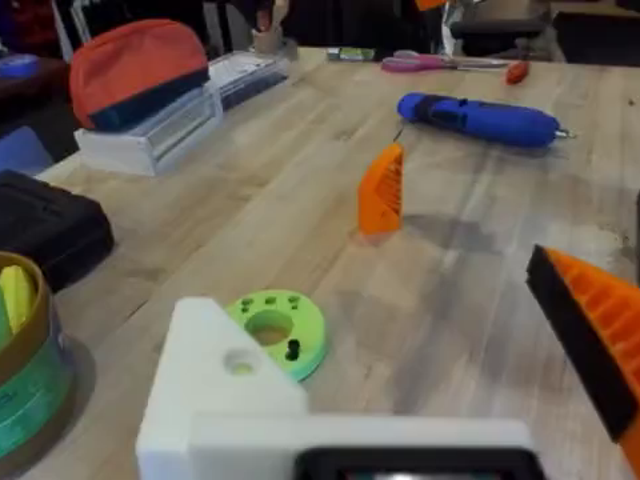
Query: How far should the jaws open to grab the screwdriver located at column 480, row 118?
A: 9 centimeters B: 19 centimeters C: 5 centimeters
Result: C: 5 centimeters
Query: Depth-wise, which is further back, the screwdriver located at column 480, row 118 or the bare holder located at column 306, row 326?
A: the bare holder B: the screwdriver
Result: B: the screwdriver
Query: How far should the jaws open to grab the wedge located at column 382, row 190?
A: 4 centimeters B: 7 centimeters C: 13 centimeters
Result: A: 4 centimeters
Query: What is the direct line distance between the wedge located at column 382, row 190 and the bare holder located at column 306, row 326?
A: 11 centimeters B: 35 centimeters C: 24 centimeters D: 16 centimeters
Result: D: 16 centimeters
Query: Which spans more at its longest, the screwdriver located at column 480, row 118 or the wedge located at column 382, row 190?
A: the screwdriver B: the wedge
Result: A: the screwdriver
